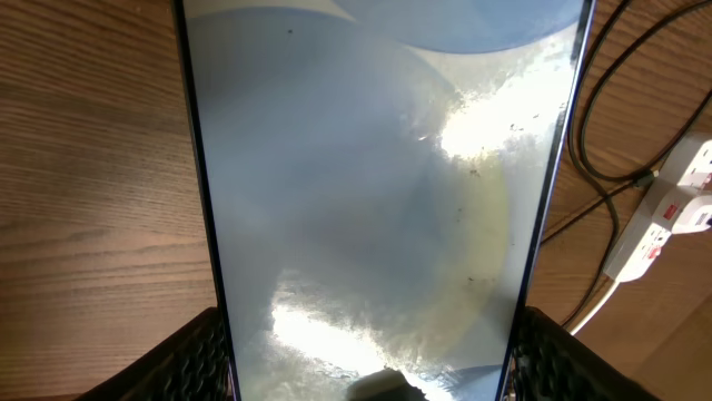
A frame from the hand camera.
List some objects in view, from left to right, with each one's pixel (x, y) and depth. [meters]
- black cable: [576, 139], 0.354 m
- black cable: [645, 179], 0.421 m
- white power strip: [676, 203], 0.402 m

